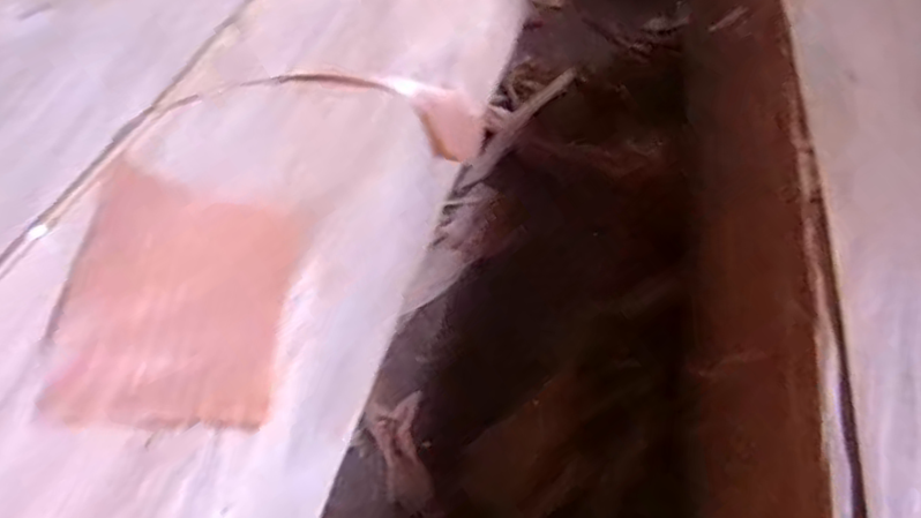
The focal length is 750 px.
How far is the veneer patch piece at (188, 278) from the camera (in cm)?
74.6
